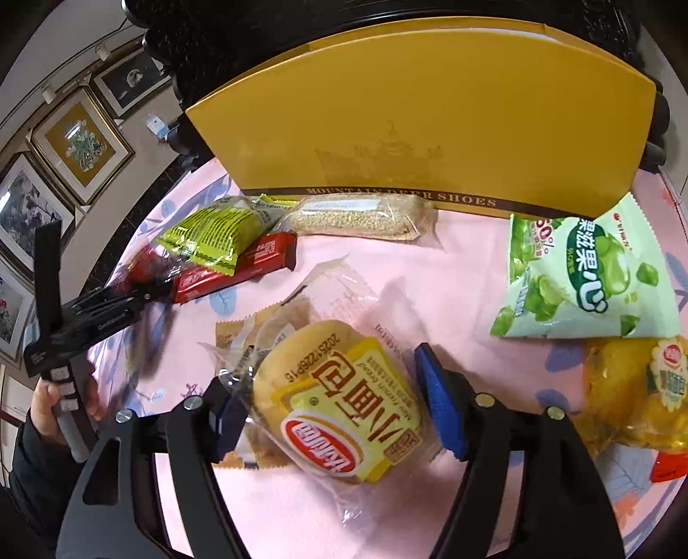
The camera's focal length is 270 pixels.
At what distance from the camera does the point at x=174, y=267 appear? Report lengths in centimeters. approximately 21.2 cm
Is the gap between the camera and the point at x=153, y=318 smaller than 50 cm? yes
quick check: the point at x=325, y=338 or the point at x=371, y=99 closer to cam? the point at x=325, y=338
